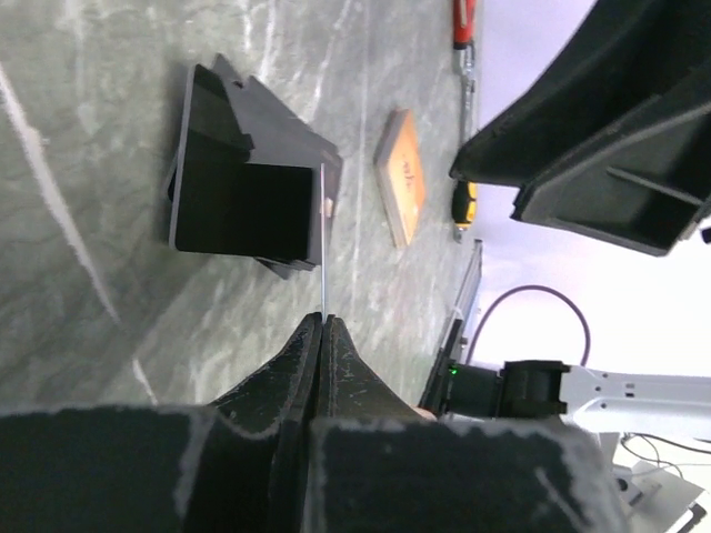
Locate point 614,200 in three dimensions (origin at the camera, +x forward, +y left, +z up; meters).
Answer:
(0.178, -0.096, 0.024)

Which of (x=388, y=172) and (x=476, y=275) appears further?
(x=476, y=275)

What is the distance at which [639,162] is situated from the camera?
172 millimetres

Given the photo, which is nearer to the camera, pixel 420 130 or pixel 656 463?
pixel 420 130

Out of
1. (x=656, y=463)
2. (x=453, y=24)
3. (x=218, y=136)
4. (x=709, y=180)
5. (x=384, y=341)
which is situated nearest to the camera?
(x=218, y=136)

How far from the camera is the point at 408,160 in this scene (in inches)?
13.12

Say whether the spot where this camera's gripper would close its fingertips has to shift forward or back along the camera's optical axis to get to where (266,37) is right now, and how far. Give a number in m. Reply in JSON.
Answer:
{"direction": "forward", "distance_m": 0.031}

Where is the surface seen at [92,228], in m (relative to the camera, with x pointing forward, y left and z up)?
(0.121, 0.067, 0.010)

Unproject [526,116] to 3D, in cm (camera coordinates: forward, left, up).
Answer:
(17.6, -6.2, 5.5)

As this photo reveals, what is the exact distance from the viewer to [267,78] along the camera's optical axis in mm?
184

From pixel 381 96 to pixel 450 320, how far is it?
39.3 cm

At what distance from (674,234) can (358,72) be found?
0.564ft

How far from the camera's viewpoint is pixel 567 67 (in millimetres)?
183

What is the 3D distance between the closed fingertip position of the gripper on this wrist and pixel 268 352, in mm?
71

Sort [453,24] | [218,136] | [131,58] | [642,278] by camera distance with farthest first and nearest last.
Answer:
[642,278]
[453,24]
[218,136]
[131,58]

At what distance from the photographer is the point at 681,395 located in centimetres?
45.7

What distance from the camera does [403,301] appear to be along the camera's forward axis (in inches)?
16.16

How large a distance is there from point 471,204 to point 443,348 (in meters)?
0.188

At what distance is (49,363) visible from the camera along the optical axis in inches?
4.50

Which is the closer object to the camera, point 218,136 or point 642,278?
point 218,136

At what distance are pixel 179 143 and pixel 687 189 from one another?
0.181m

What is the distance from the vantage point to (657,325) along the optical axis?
2.480ft

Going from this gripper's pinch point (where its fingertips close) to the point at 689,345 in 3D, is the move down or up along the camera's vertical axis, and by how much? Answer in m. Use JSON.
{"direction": "down", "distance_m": 0.105}

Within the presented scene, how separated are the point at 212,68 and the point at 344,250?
0.140m

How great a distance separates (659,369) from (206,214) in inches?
34.17

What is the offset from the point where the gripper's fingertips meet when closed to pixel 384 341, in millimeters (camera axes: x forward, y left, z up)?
(226, -32, -40)

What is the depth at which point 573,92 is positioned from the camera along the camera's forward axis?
0.184 metres
